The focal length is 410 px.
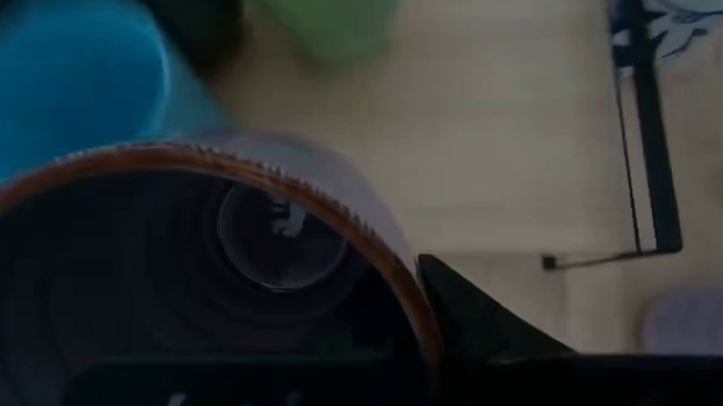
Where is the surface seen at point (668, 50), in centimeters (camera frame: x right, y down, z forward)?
(25.1, -12.5, 31.8)

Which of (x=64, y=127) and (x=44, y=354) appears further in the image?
(x=64, y=127)

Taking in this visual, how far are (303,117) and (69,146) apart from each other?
11.8cm

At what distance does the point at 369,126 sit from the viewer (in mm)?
243

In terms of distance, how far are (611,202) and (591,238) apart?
24 mm

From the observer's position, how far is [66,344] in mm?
112

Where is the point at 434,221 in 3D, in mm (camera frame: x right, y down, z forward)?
(41, 10, 228)

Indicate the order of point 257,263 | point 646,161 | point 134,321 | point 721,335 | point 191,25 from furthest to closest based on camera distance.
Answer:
point 721,335, point 191,25, point 646,161, point 257,263, point 134,321

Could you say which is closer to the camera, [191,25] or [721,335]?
[191,25]

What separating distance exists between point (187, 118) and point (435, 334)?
0.482 feet

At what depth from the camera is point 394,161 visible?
23.7cm

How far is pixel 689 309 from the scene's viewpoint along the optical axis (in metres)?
0.269

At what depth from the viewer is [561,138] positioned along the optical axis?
9.06 inches

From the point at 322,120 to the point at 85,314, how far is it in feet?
0.539

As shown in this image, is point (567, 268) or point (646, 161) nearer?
point (646, 161)

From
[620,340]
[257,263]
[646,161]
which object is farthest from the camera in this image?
[620,340]

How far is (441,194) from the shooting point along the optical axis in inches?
9.07

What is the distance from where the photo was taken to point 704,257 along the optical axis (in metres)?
0.341

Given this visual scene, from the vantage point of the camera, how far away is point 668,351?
0.274 m

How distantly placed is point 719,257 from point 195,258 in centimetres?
42.3

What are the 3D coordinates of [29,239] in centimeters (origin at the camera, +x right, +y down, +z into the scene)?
(-7.7, 0.9, 9.5)

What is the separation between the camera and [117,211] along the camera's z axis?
0.367ft

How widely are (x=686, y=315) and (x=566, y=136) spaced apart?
16.1 centimetres
